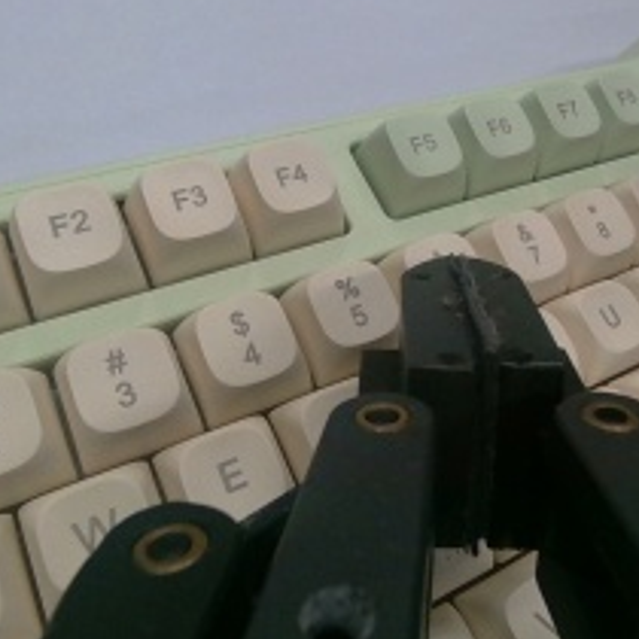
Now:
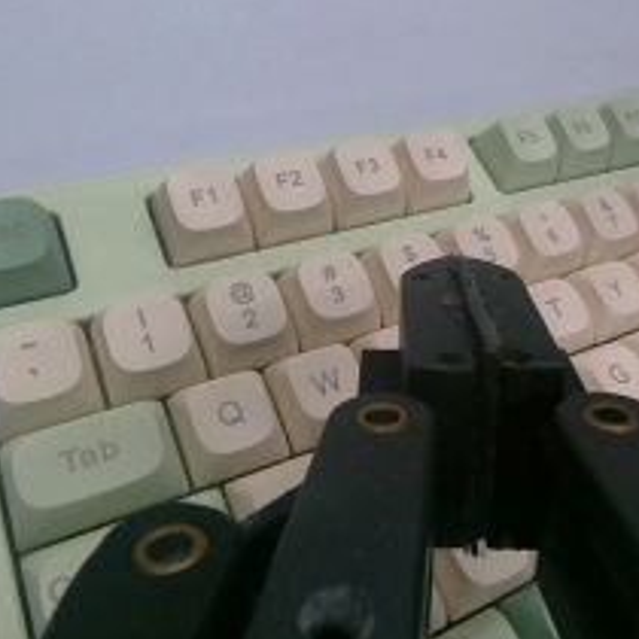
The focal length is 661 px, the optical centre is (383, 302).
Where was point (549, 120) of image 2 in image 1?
[453, 119]
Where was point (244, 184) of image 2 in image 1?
[7, 232]
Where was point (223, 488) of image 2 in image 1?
out of view
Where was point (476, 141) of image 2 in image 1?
[359, 148]
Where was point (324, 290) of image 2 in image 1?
[105, 389]
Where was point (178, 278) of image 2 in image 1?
out of view
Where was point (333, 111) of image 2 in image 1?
[206, 104]
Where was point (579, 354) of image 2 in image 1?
hidden
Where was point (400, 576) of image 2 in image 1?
on the gripper
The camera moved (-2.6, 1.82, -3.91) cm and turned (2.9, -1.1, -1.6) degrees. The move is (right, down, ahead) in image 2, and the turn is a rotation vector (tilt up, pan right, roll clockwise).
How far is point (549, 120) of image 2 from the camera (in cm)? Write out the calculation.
Match in image 1: (453, 119)
Lens distortion: small
With the camera's turn undone = (453, 119) rotated by (-2.9, 1.1, 1.6) degrees = (469, 156)
Disparity in x = 469 − 549 = -80 px
Pixels from centre = 469 − 383 = 86 px
Depth = (focal length × move right − pixels from centre × move ahead) / disparity = (661 × (-2.6) − 86 × (-3.91)) / (-80) = (-1718.6 − (-336.26)) / (-80) = -1382.34 / (-80) = 17.3 cm
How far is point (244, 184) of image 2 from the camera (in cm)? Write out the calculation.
Match in image 1: (7, 232)
Lens distortion: small
With the camera's turn undone = (7, 232) rotated by (-2.9, 1.1, 1.6) degrees = (27, 256)
Disparity in x = 27 − 244 = -217 px
Pixels from centre = 27 − 383 = -356 px
Depth = (focal length × move right − pixels from centre × move ahead) / disparity = (661 × (-2.6) − (-356) × (-3.91)) / (-217) = (-1718.6 − 1391.96) / (-217) = -3110.56 / (-217) = 14.3 cm
